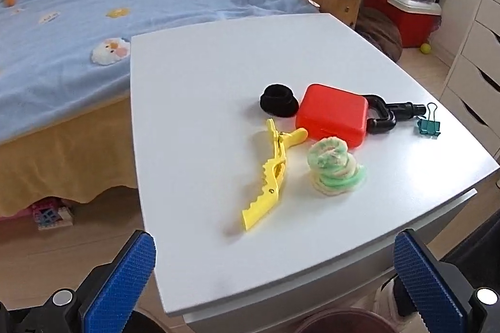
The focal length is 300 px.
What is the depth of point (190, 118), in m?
0.266
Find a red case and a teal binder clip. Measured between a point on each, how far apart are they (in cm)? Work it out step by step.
Red case: pixel (328, 111), depth ≈ 25.7 cm
Teal binder clip: pixel (427, 126), depth ≈ 28.0 cm
Difference in the image plane ≈ 11.3 cm
Depth difference = 28.0 - 25.7 = 2.3 cm
Distance = √(difference in the image plane² + depth difference²) = √(11.3² + 2.3²) = 11.5 cm
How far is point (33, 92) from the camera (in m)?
0.389
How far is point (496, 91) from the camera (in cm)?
77.7
